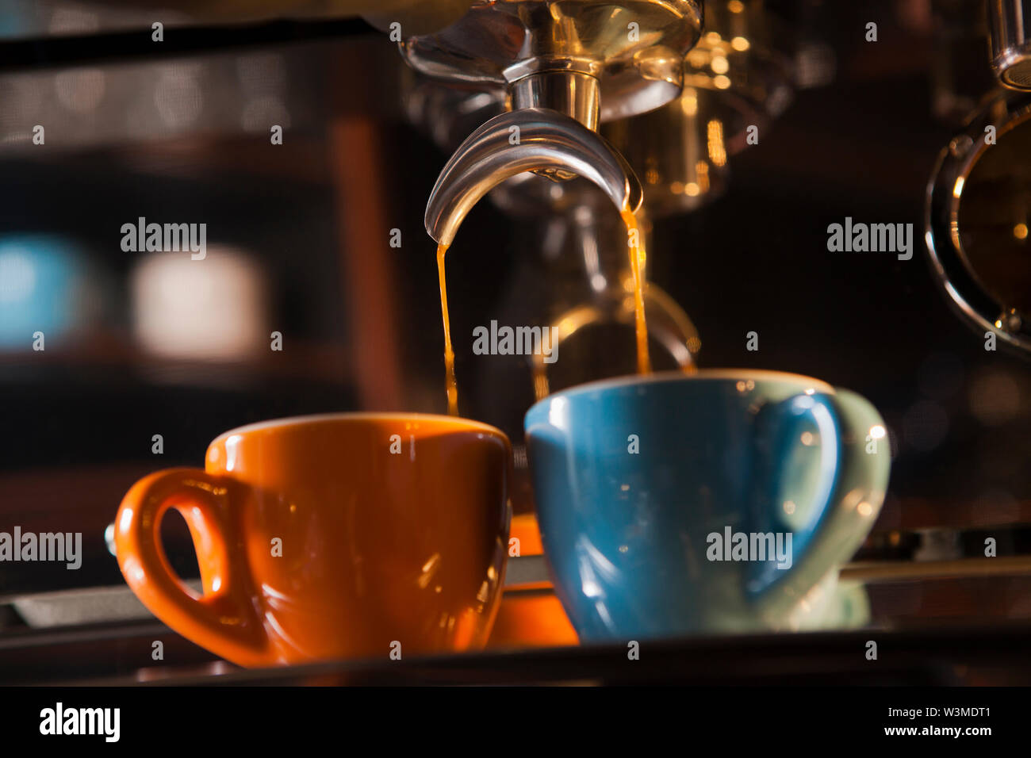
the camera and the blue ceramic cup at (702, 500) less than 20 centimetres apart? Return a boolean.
false
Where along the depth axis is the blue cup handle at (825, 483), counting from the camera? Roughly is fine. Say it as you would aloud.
thirty-two centimetres
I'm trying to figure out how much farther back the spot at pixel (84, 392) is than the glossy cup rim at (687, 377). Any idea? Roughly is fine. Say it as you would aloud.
thirteen centimetres
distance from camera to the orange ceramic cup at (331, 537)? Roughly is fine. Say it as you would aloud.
thirty-three centimetres
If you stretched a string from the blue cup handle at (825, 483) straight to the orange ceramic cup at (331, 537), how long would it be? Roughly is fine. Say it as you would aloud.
ten centimetres
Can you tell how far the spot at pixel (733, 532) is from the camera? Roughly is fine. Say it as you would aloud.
thirty-two centimetres
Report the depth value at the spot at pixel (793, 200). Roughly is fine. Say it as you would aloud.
forty-five centimetres
